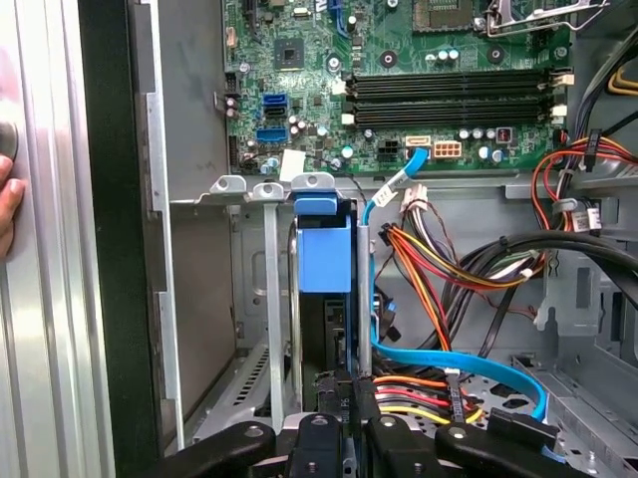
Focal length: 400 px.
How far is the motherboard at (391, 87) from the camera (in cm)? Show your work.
Real span ~ 23.8 cm
Edge pixels: (226, 87), (565, 87)
Span in pixels = 565 - 226 = 339 px
Depth = focal length * real span / span in pixels = 400 * 23.8 / 339 = 28.1 cm
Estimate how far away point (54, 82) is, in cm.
32.7
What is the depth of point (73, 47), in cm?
32.3
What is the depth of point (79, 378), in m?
0.352
